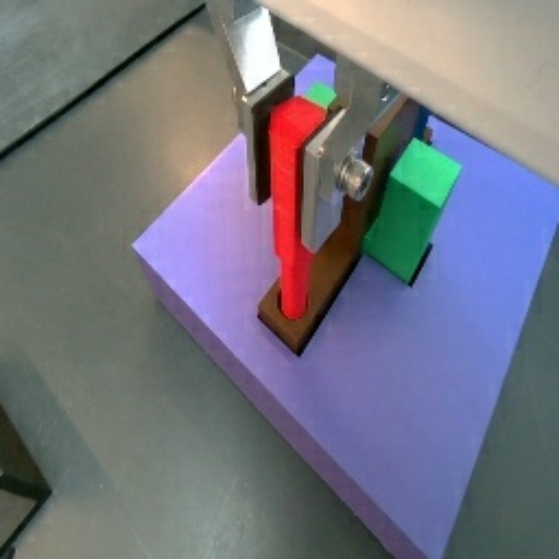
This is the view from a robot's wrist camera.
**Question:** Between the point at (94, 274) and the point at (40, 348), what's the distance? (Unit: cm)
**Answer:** 6.0

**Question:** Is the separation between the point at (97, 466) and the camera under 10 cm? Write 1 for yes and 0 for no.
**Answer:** 0

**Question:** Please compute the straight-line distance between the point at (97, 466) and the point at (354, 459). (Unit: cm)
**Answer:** 17.2

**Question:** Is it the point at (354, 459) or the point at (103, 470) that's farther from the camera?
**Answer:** point at (103, 470)

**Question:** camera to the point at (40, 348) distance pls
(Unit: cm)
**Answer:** 26.6

